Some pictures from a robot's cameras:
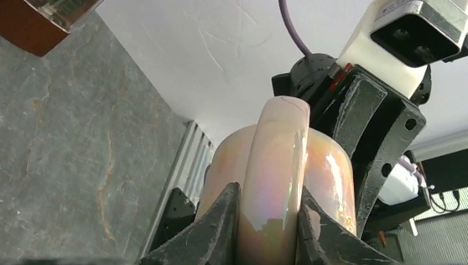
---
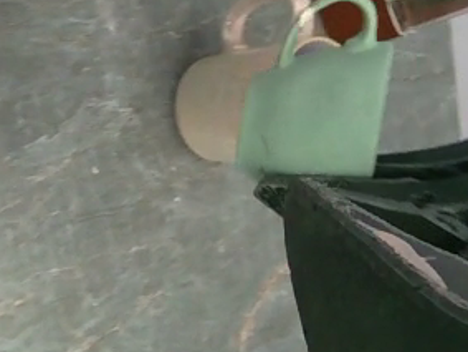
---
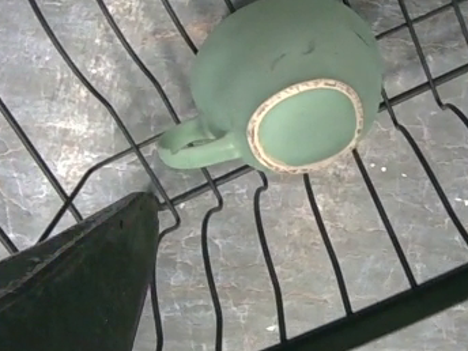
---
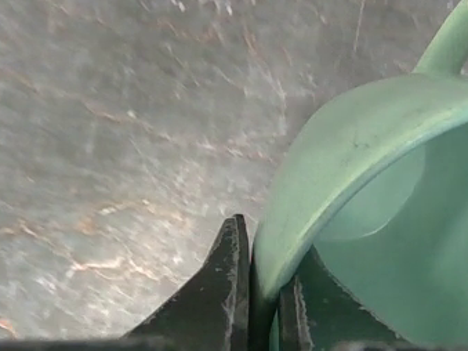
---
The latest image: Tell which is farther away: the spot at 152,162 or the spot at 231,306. The spot at 152,162.
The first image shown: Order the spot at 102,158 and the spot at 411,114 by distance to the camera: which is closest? The spot at 411,114.
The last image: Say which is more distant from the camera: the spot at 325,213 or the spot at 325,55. The spot at 325,55.
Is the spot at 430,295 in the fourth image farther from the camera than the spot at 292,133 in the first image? Yes.
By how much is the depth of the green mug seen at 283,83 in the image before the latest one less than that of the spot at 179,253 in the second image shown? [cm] 34.1 cm.
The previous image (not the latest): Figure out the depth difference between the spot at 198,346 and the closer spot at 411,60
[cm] 8.5 cm.
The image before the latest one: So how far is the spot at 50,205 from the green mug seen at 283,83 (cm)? 18.4 cm.
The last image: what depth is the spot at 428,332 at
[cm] 15.3 cm.
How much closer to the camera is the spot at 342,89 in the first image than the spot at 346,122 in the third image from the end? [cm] 9.7 cm.
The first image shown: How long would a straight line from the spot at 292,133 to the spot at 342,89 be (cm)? 11.0 cm.
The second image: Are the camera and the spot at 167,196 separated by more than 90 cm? No.
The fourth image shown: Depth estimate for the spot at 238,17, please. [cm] 36.8 cm.
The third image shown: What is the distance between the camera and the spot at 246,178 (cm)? 35.2 cm.
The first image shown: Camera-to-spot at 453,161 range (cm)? 103.3 cm.
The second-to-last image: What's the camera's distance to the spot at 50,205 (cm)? 36.1 cm.
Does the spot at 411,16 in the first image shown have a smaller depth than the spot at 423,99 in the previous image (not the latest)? Yes.
